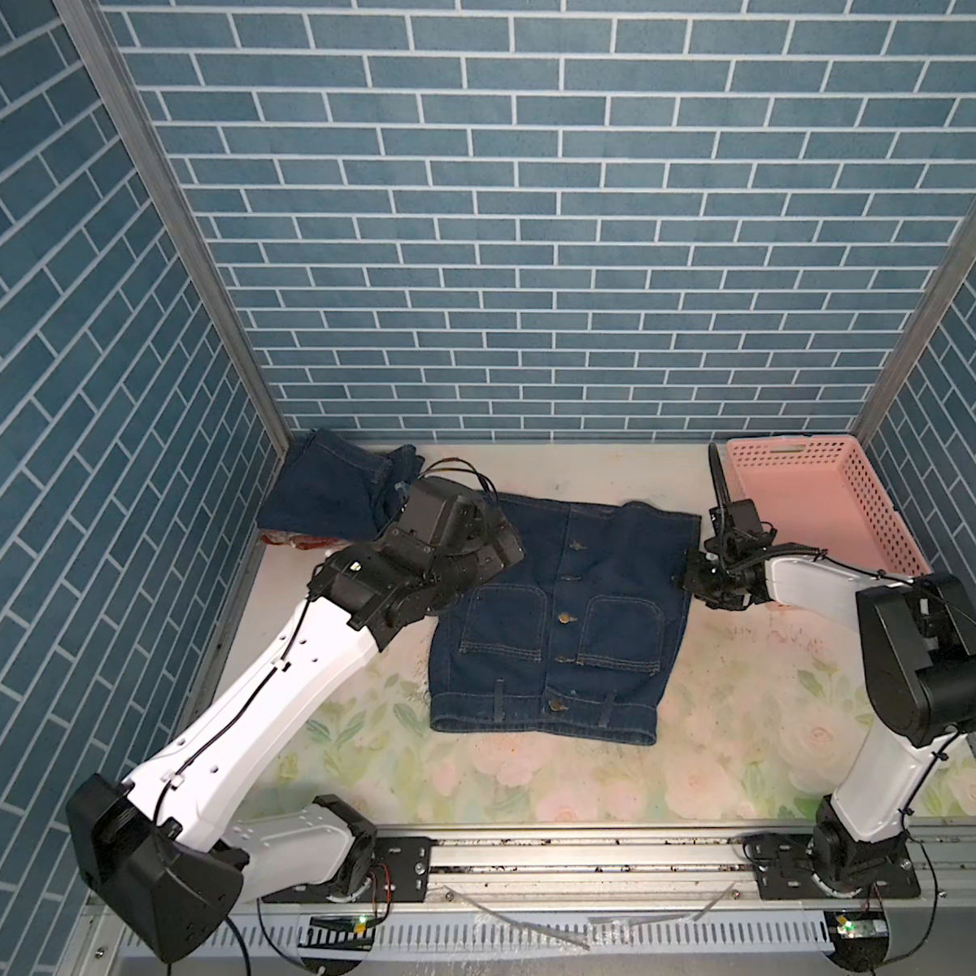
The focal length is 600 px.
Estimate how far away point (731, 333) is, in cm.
108.5
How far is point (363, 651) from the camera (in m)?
0.49
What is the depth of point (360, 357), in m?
1.12
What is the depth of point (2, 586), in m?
0.61
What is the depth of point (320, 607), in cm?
48.5
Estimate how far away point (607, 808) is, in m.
0.80
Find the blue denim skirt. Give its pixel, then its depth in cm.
(328, 486), 106.0 cm
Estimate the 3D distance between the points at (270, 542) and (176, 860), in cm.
76.6
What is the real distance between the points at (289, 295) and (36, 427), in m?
0.46
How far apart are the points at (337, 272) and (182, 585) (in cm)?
55.2
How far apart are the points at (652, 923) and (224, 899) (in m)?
0.51
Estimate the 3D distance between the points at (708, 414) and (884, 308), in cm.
35.4
